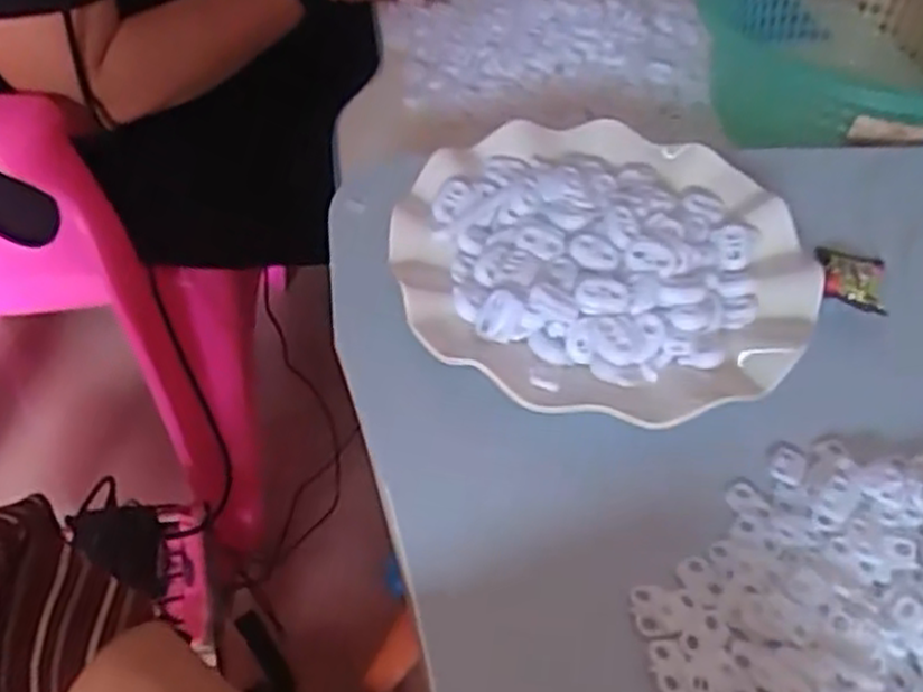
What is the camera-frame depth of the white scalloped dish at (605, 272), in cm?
38.4
